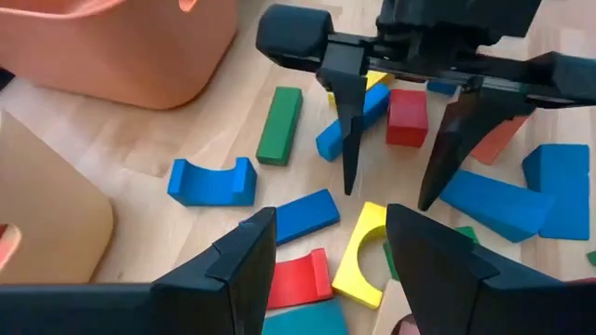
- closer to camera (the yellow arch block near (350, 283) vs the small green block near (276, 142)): The yellow arch block
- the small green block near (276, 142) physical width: 25 mm
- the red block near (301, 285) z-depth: 200 mm
